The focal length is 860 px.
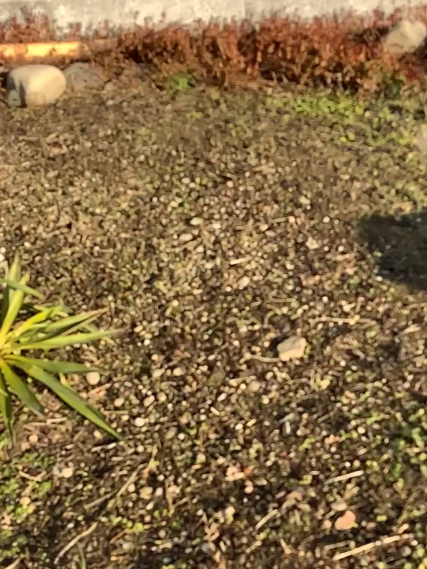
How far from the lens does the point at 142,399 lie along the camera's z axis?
7.34 ft

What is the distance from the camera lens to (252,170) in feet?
12.3

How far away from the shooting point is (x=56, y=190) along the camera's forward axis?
143 inches

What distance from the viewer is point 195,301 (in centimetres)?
271

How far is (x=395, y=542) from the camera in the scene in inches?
67.2

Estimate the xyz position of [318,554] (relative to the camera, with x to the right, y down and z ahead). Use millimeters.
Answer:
(210, 541, 1692)

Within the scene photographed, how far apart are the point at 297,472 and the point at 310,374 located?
16.1 inches

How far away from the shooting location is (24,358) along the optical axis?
2266 millimetres

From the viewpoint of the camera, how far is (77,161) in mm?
3950

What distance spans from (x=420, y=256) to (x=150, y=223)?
102 centimetres

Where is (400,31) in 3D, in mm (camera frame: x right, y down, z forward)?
(1065, -1440, 4961)

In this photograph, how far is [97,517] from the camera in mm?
1866

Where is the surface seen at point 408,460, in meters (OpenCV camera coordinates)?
(0.44, 0.40, 1.93)

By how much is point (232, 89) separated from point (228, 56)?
29 centimetres

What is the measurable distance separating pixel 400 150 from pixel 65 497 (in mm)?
2557

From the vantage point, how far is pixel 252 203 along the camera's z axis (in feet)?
11.2
